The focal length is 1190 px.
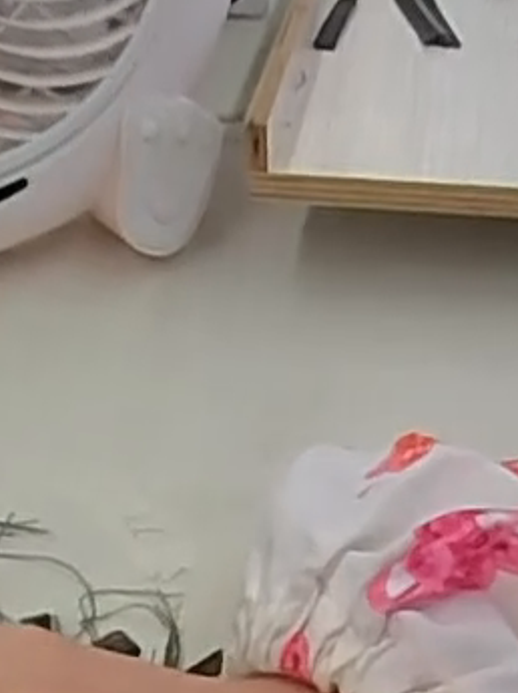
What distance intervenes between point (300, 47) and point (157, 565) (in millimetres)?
257

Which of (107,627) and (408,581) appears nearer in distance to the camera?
(408,581)

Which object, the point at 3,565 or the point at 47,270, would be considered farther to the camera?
the point at 47,270

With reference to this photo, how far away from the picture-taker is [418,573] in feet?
0.700

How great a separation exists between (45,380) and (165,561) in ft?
0.306

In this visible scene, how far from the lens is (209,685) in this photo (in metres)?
0.217

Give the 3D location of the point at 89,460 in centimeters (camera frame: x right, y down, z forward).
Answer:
(-5.2, 3.5, 37.2)

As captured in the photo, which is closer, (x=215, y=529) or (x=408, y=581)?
(x=408, y=581)

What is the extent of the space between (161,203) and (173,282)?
0.030 meters

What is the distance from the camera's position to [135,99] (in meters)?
0.435

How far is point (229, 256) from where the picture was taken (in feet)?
1.547

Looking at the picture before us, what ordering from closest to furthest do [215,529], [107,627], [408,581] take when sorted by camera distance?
1. [408,581]
2. [107,627]
3. [215,529]

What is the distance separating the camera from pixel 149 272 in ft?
1.496

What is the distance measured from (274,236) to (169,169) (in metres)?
0.050

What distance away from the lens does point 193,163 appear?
1.484 ft

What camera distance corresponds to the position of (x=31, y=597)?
322 mm

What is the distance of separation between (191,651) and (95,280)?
0.599 ft

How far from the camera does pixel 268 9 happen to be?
2.230ft

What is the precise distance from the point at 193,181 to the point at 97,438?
120 millimetres

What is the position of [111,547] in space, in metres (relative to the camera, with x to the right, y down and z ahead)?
(-0.041, 0.057, 0.340)

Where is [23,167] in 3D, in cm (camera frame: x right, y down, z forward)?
(-8.2, -6.2, 42.7)

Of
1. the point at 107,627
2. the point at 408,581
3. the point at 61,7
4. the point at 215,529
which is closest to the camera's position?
the point at 408,581

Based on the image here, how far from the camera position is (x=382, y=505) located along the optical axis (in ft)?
0.770
